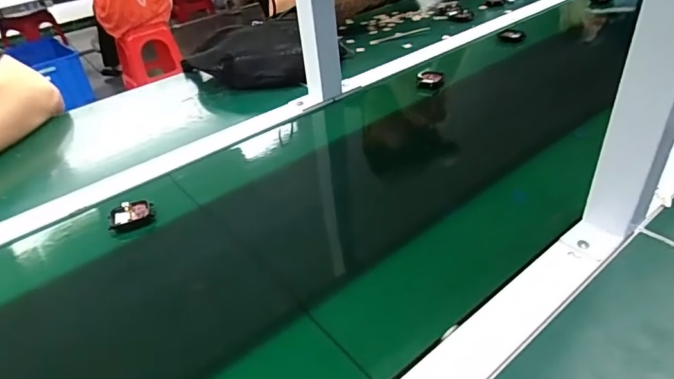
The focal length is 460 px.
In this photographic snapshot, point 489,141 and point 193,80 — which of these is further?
point 489,141

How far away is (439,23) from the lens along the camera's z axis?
0.994 meters

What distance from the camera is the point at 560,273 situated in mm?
390

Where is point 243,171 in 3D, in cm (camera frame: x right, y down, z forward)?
(-12.1, -2.3, 59.2)

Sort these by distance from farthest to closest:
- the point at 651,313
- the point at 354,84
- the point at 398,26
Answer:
the point at 398,26
the point at 354,84
the point at 651,313

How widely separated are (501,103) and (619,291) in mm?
839

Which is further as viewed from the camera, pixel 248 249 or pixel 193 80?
pixel 193 80

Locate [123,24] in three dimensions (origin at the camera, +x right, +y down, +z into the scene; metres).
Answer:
(-1.170, -0.906, 2.516)

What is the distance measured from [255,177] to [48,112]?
443mm

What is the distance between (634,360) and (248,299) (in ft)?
1.004

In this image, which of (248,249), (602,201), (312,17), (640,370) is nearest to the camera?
(640,370)

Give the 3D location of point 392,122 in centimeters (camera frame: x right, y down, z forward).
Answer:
(15.5, -18.7, 127.7)

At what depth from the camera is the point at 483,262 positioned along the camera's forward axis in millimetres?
434

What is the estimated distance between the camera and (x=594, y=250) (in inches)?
15.91

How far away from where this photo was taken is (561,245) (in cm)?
41.5

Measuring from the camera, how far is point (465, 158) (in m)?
1.257

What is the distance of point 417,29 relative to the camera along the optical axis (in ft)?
3.200

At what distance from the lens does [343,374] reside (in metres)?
0.335

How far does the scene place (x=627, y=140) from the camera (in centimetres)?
36.8

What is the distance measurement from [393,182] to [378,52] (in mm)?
579

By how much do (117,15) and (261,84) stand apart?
214.7 cm

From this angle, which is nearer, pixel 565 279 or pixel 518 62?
pixel 565 279

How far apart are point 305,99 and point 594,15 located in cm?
70.3
